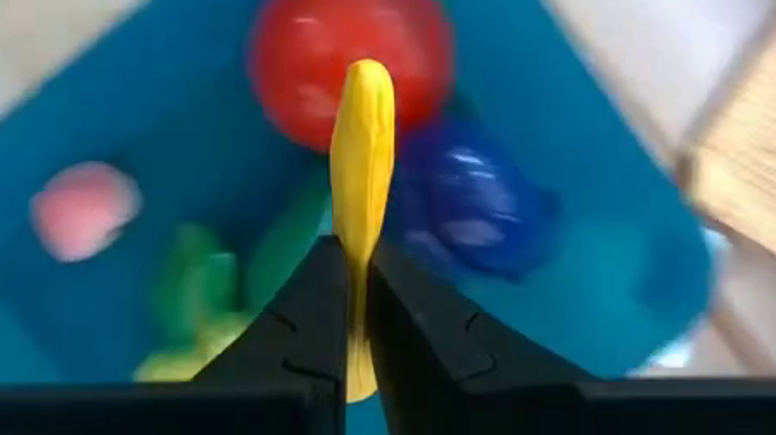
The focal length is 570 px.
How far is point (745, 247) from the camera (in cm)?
18.6
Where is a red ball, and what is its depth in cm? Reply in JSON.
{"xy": [349, 11], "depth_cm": 13.5}
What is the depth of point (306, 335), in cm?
6.8
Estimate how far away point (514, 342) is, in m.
0.07
